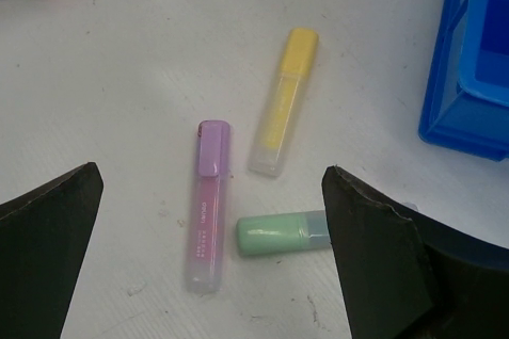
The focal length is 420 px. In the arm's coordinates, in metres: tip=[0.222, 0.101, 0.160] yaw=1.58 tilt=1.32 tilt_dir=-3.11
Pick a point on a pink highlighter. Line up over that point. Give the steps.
Pink highlighter: pixel (208, 219)
Spot straight below the gripper: (236, 242)
Offset right in the image ≈ -0.019 m
Offset up in the image ≈ 0.015 m
Image right, in the arm's axes = (cos(yaw), sin(yaw)) = (cos(1.58), sin(1.58)) = (-0.009, 1.000)
Image up, in the arm's axes = (-sin(yaw), cos(yaw)) = (-1.000, -0.009)
Move = offset right * image right + offset up * image up = -0.019 * (-0.009, 1.000) + 0.015 * (-1.000, -0.009) = (-0.015, -0.019) m
Target = tip + move = (0.222, 0.101) + (-0.015, -0.019) = (0.207, 0.082) m
Distance to move = sqrt((-0.015)^2 + (-0.019)^2) = 0.024 m
Lined up before the move (within 0.02 m)? 0.024 >= 0.02, so no
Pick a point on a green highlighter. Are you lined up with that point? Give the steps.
Green highlighter: pixel (298, 230)
Spot straight below the gripper: (236, 242)
Offset right in the image ≈ 0.039 m
Offset up in the image ≈ 0.007 m
Image right, in the arm's axes = (cos(yaw), sin(yaw)) = (cos(1.58), sin(1.58)) = (-0.009, 1.000)
Image up, in the arm's axes = (-sin(yaw), cos(yaw)) = (-1.000, -0.009)
Move = offset right * image right + offset up * image up = 0.039 * (-0.009, 1.000) + 0.007 * (-1.000, -0.009) = (-0.007, 0.039) m
Target = tip + move = (0.222, 0.101) + (-0.007, 0.039) = (0.215, 0.140) m
Distance to move = sqrt((-0.007)^2 + 0.039^2) = 0.040 m
Lined up (within 0.02 m)? 0.040 >= 0.02, so no
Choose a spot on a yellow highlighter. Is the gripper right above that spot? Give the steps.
Yellow highlighter: pixel (286, 97)
Spot straight below the gripper: (236, 242)
Offset right in the image ≈ 0.036 m
Offset up in the image ≈ 0.103 m
Image right, in the arm's axes = (cos(yaw), sin(yaw)) = (cos(1.58), sin(1.58)) = (-0.009, 1.000)
Image up, in the arm's axes = (-sin(yaw), cos(yaw)) = (-1.000, -0.009)
Move = offset right * image right + offset up * image up = 0.036 * (-0.009, 1.000) + 0.103 * (-1.000, -0.009) = (-0.103, 0.035) m
Target = tip + move = (0.222, 0.101) + (-0.103, 0.035) = (0.119, 0.136) m
Distance to move = sqrt((-0.103)^2 + 0.035^2) = 0.109 m
Lined up (within 0.02 m)? 0.109 >= 0.02, so no
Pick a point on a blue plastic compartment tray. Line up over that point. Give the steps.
Blue plastic compartment tray: pixel (497, 97)
Spot straight below the gripper: (236, 242)
Offset right in the image ≈ 0.141 m
Offset up in the image ≈ 0.060 m
Image right, in the arm's axes = (cos(yaw), sin(yaw)) = (cos(1.58), sin(1.58)) = (-0.009, 1.000)
Image up, in the arm's axes = (-sin(yaw), cos(yaw)) = (-1.000, -0.009)
Move = offset right * image right + offset up * image up = 0.141 * (-0.009, 1.000) + 0.060 * (-1.000, -0.009) = (-0.061, 0.140) m
Target = tip + move = (0.222, 0.101) + (-0.061, 0.140) = (0.161, 0.241) m
Distance to move = sqrt((-0.061)^2 + 0.140^2) = 0.153 m
Lined up before the move (within 0.02 m)? 0.153 >= 0.02, so no
